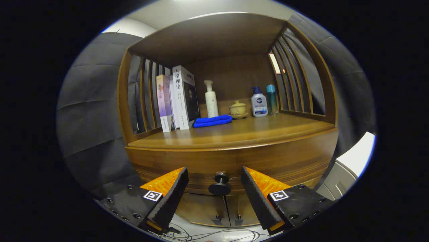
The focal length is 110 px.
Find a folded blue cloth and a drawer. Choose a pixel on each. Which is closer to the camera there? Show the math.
Folded blue cloth: at (212, 121), depth: about 38.5 cm
Drawer: at (231, 165), depth: about 18.0 cm
Compare the depths: 18.0 < 38.5
Answer: drawer
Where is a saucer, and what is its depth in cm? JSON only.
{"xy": [239, 117], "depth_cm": 43.7}
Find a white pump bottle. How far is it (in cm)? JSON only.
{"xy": [211, 100], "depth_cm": 43.0}
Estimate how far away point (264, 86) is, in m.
0.476
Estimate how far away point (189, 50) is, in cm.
36.1
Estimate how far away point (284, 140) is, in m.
0.164
